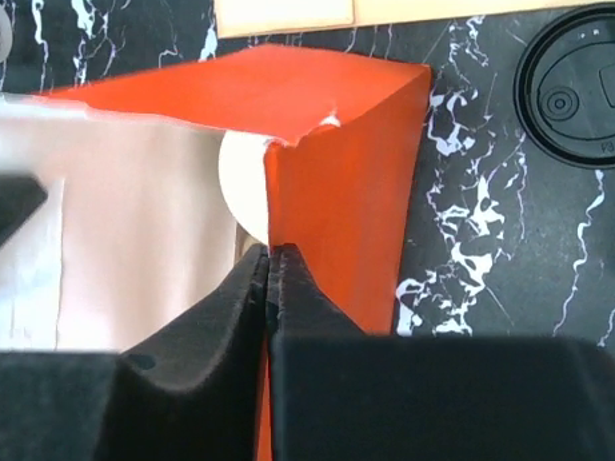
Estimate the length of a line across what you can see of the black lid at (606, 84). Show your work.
Physical span ≈ 8.5 cm
Endpoints: (606, 4), (606, 166)
Span in the image = 166 − 4 = 162 px
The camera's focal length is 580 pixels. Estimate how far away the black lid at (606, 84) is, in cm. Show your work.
Depth = focal length × physical span ÷ span in the image = 580 × 8.5 ÷ 162 = 30.4 cm
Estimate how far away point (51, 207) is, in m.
0.186
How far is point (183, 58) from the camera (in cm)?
44.8
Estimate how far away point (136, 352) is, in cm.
7.9
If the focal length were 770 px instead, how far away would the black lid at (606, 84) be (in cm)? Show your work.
Depth = focal length × physical span ÷ span in the image = 770 × 8.5 ÷ 162 = 40.4 cm
